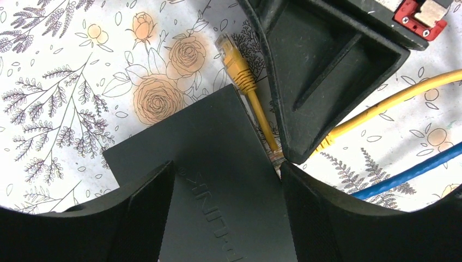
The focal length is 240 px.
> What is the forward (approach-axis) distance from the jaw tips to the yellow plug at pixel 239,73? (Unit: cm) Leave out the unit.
5.2
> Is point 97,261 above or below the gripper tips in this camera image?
below
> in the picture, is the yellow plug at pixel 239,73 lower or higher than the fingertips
higher
